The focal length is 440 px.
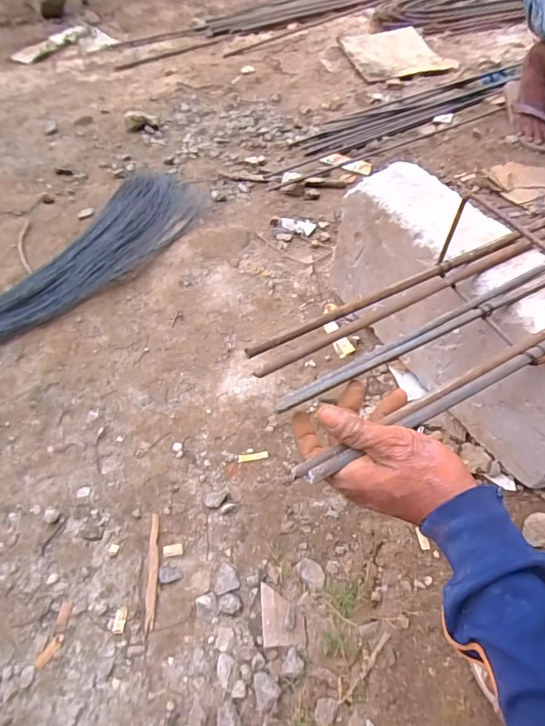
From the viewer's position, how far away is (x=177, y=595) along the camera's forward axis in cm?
45.5

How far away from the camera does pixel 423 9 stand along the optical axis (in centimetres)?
139.4

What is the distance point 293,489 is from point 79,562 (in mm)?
249

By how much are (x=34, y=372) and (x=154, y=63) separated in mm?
1064

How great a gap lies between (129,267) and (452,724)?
0.71 m

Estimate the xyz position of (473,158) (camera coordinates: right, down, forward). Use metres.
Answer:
(0.429, -0.437, 0.938)

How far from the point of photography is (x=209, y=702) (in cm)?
39.5

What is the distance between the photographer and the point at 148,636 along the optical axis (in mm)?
432

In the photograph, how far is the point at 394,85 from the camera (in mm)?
1147

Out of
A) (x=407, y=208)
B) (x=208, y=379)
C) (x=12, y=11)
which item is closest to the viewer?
(x=407, y=208)

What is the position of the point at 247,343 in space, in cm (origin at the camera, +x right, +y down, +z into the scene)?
(-3.7, -2.8, 63.5)

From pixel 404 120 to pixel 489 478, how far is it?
0.84m

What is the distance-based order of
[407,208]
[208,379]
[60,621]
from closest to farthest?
[60,621] < [407,208] < [208,379]

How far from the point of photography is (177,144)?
97.9 cm

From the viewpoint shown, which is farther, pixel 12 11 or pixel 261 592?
pixel 12 11

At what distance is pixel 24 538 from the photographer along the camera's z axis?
48.9cm

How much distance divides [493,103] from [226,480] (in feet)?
3.64

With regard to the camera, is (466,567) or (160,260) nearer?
(466,567)

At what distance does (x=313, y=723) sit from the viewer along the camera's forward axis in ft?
1.28

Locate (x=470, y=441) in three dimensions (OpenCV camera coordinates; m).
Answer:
(0.252, 0.100, 0.559)

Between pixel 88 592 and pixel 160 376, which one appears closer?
pixel 88 592

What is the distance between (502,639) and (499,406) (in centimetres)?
29.8

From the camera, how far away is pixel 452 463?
29.2 cm
